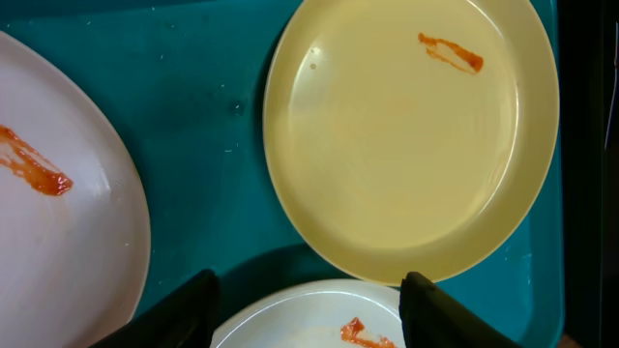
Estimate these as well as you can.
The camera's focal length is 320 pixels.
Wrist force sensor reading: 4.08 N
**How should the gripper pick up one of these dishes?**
Grip it gently by the rim.

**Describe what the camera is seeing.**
Pale dishes with reddish-orange smears lie on a teal surface, with dark gripper fingertips at the bottom edge.

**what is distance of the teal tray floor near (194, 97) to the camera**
15.8 centimeters.

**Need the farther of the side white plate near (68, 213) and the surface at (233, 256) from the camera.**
The surface at (233, 256).

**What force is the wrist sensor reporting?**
The wrist sensor is reporting 4.08 N.

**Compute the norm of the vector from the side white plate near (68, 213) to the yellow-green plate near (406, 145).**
18.2 centimeters.

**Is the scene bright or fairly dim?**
Fairly dim, with some glare.

